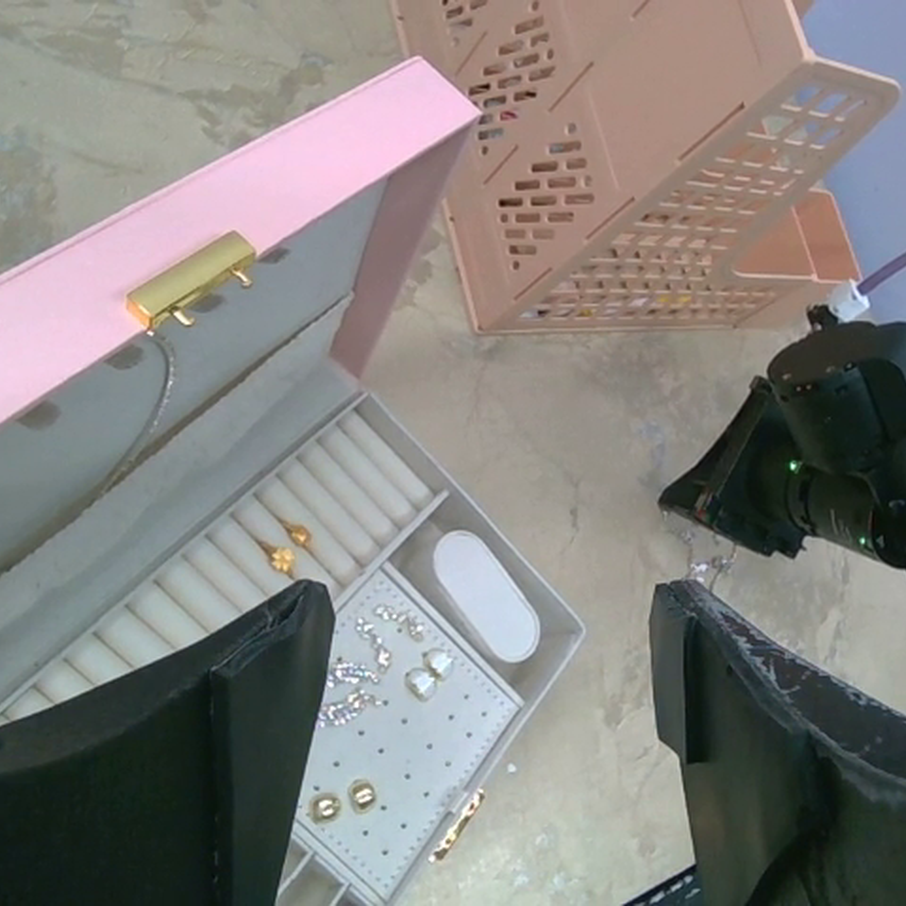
1. Moving sideways, through which edge could the glossy gold metal clasp near (157,302) leave the frame after the shorter trip: right or left?
1: left 2: right
1
2. If the image were rotated 180 degrees, which side would the glossy gold metal clasp near (157,302) be on, left or right?
1: left 2: right
2
